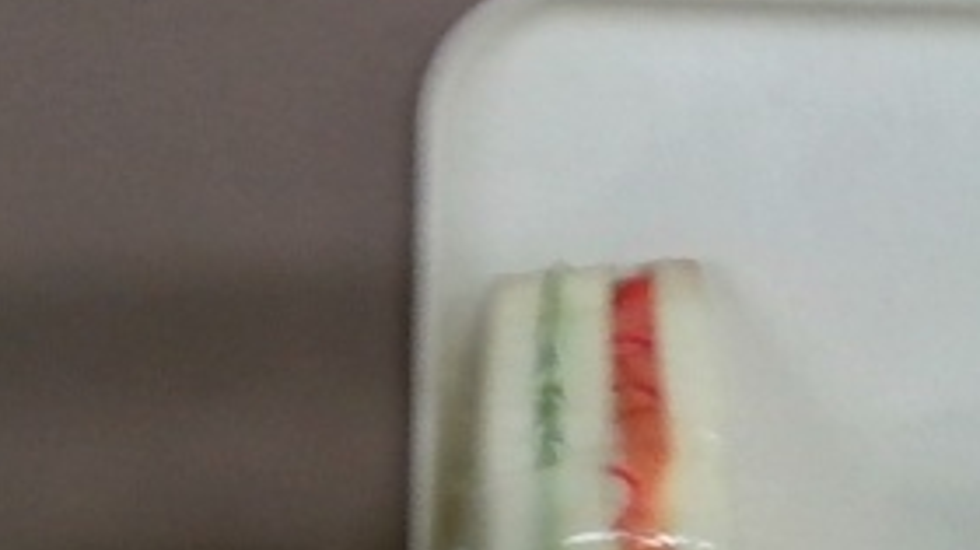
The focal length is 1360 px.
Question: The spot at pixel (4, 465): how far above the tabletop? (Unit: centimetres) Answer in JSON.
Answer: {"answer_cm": 0.0}

